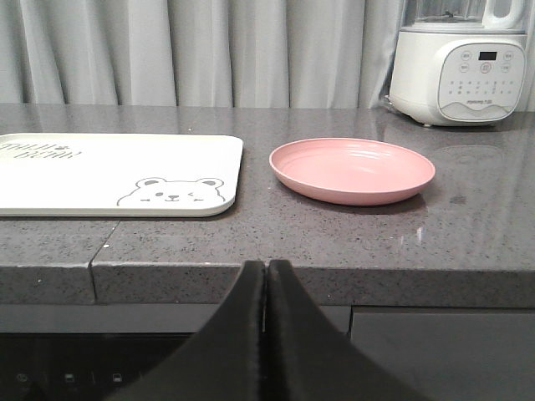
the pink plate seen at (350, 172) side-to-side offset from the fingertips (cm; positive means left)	-11.2
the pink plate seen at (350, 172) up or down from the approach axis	down
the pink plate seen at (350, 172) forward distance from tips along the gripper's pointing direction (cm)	40.1
